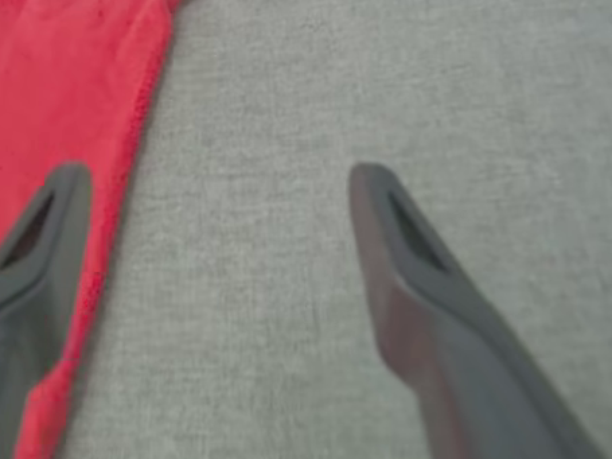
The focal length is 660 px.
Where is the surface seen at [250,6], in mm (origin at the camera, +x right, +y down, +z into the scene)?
(-22, -89, 251)

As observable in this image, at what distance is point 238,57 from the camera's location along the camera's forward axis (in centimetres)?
23.8

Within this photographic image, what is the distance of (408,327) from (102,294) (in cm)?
13.8

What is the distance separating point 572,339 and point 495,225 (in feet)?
0.115

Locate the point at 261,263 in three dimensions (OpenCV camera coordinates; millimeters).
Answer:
(-14, 10, 198)

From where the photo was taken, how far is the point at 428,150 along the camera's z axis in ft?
0.681

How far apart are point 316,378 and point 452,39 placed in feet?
0.403

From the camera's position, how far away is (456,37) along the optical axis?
227 millimetres

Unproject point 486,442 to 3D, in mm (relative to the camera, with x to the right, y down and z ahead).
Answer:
(18, 21, 71)

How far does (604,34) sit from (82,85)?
0.608 ft

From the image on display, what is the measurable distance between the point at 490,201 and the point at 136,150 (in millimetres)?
117

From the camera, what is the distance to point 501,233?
7.57 inches

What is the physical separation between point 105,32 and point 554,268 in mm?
187

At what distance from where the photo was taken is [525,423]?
7.2cm

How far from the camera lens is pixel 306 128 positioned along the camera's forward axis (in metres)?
0.217

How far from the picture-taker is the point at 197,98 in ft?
0.759

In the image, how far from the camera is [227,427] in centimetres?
17.9

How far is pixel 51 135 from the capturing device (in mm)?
234
